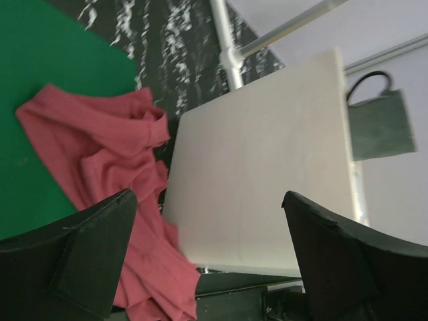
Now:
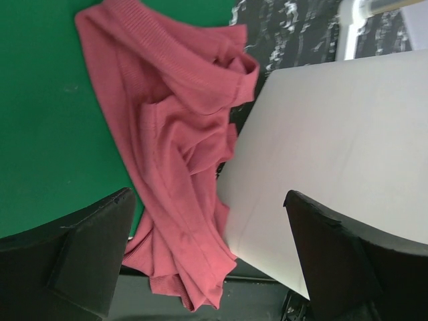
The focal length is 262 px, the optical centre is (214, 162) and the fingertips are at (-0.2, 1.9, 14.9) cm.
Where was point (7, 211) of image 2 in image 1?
out of view
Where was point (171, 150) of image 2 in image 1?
[113, 189]
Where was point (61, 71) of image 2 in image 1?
[12, 151]
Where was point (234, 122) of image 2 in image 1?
[161, 159]
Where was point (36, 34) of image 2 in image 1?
out of view
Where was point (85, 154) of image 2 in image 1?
[43, 209]
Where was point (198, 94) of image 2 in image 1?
[121, 142]
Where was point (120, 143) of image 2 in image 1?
[70, 193]
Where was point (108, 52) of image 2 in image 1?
[45, 130]
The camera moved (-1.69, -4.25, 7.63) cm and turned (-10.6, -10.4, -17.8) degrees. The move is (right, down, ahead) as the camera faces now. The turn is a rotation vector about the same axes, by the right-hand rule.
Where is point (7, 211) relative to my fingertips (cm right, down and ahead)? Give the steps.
Match in image 1: out of view, so can't triangulate
Depth ≈ 17.4 cm
Right of the camera ≈ -14.0 cm
Down from the camera ≈ 3.3 cm
From the fingertips = (right, down, depth) - fingertips = (-14.0, 3.3, 17.4) - (-0.2, 1.9, 14.9) = (-13.8, 1.4, 2.5) cm
Would closing now pinch that exact spot? no
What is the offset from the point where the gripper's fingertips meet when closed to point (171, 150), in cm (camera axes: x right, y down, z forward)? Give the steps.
Match in image 1: (113, 189)
Lens distortion: small
With the camera's turn undone = (113, 189) rotated by (10.6, 10.4, 17.8) degrees = (168, 117)
Disparity in y = 117 - 150 = -33 px
Pixels from centre = 117 - 162 = -45 px
Depth = (focal length × move down - pixels from centre × move ahead) / disparity = (262 × (-4.25) - (-45) × 7.63) / (-33) = (-1113.5 - (-343.35)) / (-33) = -770.15 / (-33) = 23.3 cm
Right of the camera = (x - centre x) × depth / focal length = (171 - 214) × 23.3 / 262 = -3.8 cm
Down from the camera = (y - centre y) × depth / focal length = (150 - 162) × 23.3 / 262 = -1.1 cm
From the fingertips = (right, down, depth) - fingertips = (-3.8, -1.1, 23.3) - (-0.2, 1.9, 14.9) = (-3.6, -3.0, 8.4) cm
Would closing now pinch that exact spot? no
